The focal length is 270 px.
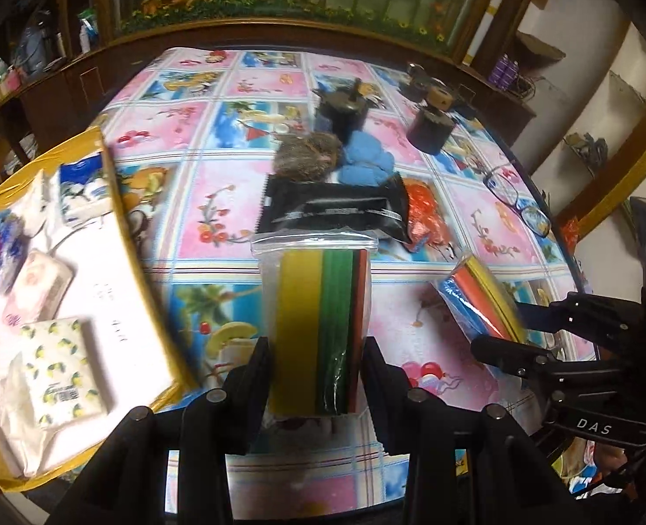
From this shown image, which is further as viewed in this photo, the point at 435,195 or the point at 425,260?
the point at 435,195

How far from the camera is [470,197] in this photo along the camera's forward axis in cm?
32.1

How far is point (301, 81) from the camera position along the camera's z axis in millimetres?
400

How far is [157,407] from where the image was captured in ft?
0.35

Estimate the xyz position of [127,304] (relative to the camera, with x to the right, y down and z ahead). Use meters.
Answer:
(-0.150, 0.031, 0.165)

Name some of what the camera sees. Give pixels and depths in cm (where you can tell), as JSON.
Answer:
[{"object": "yellow tray", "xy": [130, 269]}, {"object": "black foil packet", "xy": [335, 211], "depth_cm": 21.0}]

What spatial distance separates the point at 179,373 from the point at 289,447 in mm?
87

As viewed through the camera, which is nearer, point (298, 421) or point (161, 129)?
point (298, 421)

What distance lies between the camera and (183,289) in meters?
0.19

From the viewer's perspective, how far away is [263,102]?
341 mm

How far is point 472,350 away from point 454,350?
7.1cm

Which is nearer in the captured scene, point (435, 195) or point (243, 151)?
point (243, 151)

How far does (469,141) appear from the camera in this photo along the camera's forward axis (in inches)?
16.50

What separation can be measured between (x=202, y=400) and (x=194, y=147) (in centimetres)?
28.8

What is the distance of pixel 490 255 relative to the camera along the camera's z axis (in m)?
0.27

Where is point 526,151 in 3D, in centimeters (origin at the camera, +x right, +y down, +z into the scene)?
(131.2, -73.4, 125.7)

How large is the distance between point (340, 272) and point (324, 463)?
131mm

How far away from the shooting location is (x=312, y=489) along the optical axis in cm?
13.2
